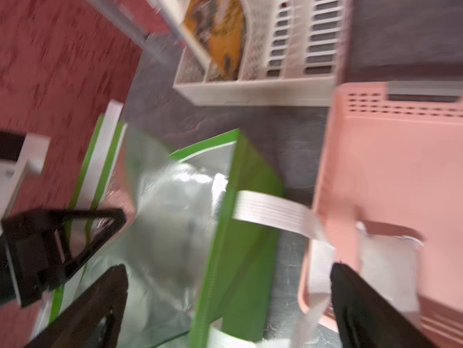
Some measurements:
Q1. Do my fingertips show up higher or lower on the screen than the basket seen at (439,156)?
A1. Lower.

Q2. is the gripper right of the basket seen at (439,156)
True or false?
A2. false

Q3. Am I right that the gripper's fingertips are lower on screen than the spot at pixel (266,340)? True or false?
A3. False.

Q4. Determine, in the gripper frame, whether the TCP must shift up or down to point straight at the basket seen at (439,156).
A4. Down.

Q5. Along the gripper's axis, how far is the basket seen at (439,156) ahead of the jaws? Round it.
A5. 9 inches.

